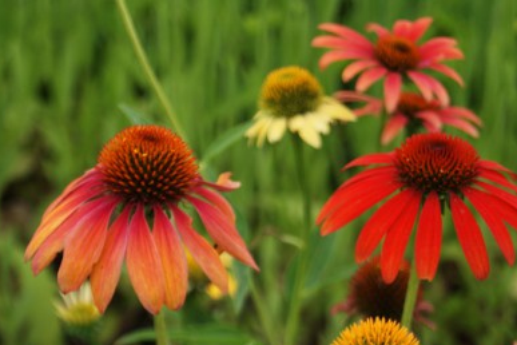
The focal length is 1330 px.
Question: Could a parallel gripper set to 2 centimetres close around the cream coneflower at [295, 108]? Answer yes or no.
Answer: no

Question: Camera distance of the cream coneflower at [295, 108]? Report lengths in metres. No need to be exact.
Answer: 0.60

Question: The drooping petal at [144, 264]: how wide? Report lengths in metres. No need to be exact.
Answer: 0.01

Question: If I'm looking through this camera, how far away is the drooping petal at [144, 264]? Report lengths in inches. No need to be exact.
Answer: 17

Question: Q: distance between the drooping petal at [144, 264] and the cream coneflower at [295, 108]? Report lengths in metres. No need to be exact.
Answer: 0.19

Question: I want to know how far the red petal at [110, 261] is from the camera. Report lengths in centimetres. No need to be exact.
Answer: 44

